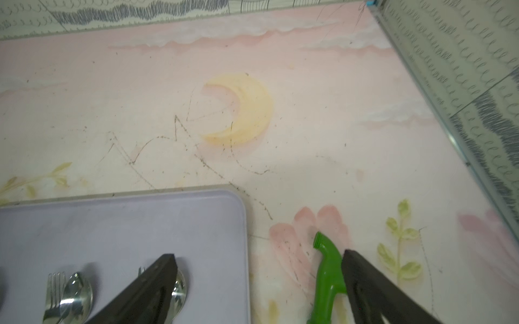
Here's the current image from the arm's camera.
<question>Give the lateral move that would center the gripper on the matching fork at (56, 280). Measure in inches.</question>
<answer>9.9in left.</answer>
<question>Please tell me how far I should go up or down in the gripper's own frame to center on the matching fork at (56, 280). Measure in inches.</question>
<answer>5.5in down.</answer>
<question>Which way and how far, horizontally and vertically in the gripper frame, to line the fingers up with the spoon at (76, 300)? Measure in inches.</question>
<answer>8.3in left / 5.7in down.</answer>
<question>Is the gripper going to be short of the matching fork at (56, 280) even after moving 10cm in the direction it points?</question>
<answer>No.</answer>
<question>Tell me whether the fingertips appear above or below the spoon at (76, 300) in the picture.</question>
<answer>Above.</answer>
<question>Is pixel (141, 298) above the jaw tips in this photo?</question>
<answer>No.</answer>
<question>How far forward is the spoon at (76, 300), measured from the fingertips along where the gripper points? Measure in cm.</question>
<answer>5.6cm.</answer>
